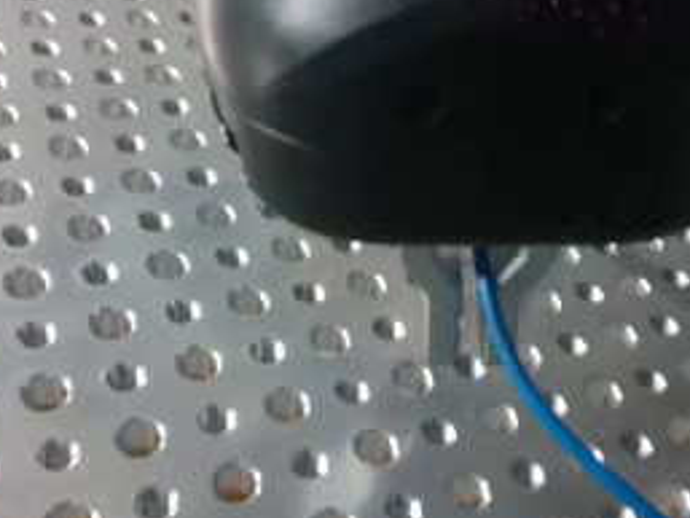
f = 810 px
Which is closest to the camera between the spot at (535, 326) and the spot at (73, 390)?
The spot at (73, 390)
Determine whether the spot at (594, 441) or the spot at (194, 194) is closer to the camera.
The spot at (594, 441)
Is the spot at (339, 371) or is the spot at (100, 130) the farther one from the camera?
The spot at (100, 130)
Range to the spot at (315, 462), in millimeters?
157 millimeters
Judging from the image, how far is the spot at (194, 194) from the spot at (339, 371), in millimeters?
61 millimeters
